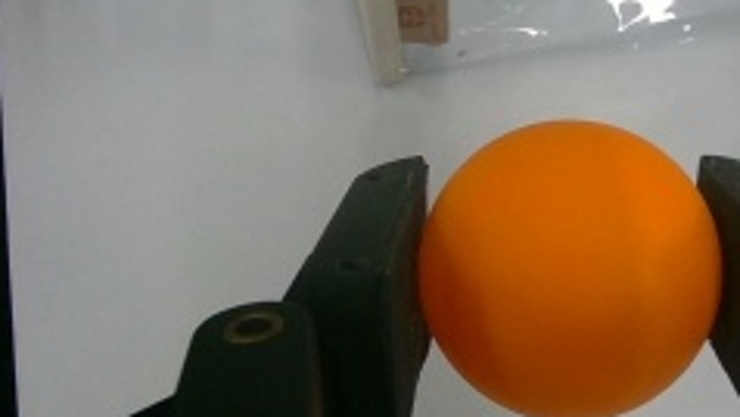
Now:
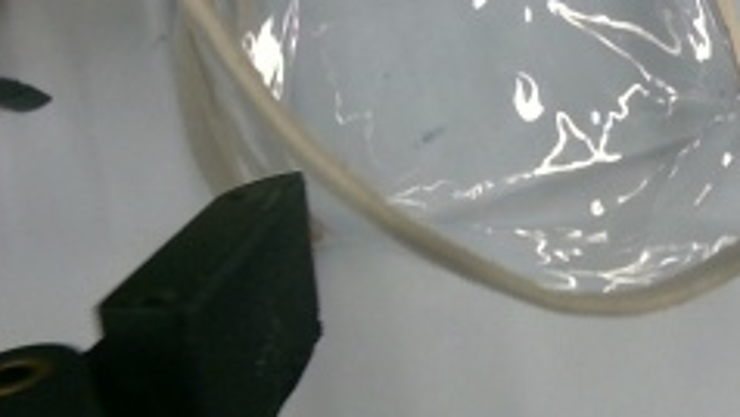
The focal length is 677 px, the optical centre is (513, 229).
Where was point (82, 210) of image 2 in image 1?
[184, 17]
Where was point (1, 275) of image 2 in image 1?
[94, 83]
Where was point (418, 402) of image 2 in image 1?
hidden
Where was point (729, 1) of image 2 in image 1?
out of view
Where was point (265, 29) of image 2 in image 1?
out of view
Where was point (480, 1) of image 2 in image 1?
out of view
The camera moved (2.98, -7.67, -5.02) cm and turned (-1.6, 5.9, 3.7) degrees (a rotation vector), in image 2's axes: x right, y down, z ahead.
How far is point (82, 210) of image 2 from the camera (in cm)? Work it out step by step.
In image 1: (184, 17)
Lens distortion: small
Without the rotation = (184, 17) rotated by (1.6, -5.9, -3.7) degrees = (74, 8)
Shift in y = 8 - 210 = -202 px
Pixels from centre = 8 - 229 = -221 px
Depth = (focal length * move down - pixels from centre * move ahead) / shift = (677 * (-7.67) - (-221) * (-5.02)) / (-202) = (-5192.59 - 1109.42) / (-202) = -6302.01 / (-202) = 31.2 cm
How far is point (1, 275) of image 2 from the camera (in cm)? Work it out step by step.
In image 1: (94, 83)
Lens distortion: small
Without the rotation = (94, 83) rotated by (1.6, -5.9, -3.7) degrees = (-23, 83)
Shift in y = 83 - 275 = -192 px
Pixels from centre = 83 - 229 = -146 px
Depth = (focal length * move down - pixels from centre * move ahead) / shift = (677 * (-7.67) - (-146) * (-5.02)) / (-192) = (-5192.59 - 732.92) / (-192) = -5925.51 / (-192) = 30.9 cm
